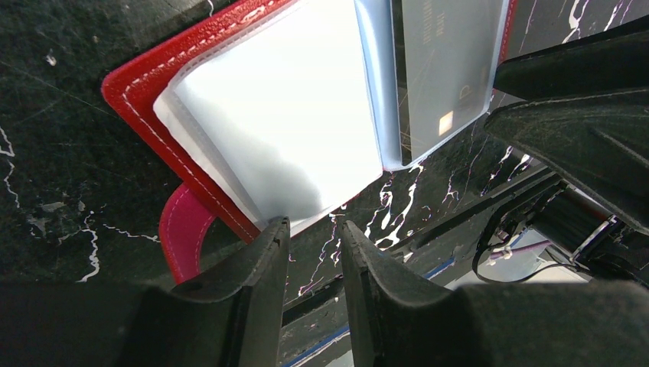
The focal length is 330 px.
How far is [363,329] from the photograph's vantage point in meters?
0.079

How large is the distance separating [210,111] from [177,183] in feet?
0.110

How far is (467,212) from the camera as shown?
291 mm

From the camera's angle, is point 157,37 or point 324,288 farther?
point 324,288

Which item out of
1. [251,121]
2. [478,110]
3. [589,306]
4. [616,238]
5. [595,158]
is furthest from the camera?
[616,238]

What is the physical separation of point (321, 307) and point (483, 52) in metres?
0.195

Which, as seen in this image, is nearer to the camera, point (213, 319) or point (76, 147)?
point (213, 319)

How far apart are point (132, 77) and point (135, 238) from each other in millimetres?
60

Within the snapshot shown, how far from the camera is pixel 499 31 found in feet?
0.456

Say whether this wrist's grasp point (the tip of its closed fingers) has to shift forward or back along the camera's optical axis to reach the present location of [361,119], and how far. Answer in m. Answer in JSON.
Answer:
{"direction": "back", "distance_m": 0.020}

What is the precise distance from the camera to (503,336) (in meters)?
0.030

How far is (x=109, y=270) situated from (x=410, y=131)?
5.11 inches

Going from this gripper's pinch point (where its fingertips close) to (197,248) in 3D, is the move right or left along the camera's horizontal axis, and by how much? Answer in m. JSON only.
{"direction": "left", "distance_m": 0.043}

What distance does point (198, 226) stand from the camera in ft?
0.397

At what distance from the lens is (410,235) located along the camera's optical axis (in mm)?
251

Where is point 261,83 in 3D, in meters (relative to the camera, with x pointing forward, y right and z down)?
(0.097, -0.017, -0.030)

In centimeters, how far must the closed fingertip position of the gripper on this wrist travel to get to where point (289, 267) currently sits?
4.5

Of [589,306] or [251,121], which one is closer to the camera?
[589,306]

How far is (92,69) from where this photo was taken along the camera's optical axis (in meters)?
0.080

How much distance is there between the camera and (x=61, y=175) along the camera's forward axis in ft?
0.296

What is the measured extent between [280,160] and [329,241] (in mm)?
85

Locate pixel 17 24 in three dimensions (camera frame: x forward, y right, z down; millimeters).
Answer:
(68, -63, -34)

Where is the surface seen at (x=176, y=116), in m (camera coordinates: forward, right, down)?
(0.089, -0.038, -0.019)

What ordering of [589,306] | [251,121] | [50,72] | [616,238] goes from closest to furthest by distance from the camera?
1. [589,306]
2. [50,72]
3. [251,121]
4. [616,238]

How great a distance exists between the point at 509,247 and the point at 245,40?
44.0 centimetres

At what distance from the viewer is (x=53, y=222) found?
0.097 metres

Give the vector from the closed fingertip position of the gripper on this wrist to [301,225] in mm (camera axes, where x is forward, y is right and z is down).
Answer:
(4, -6, 0)
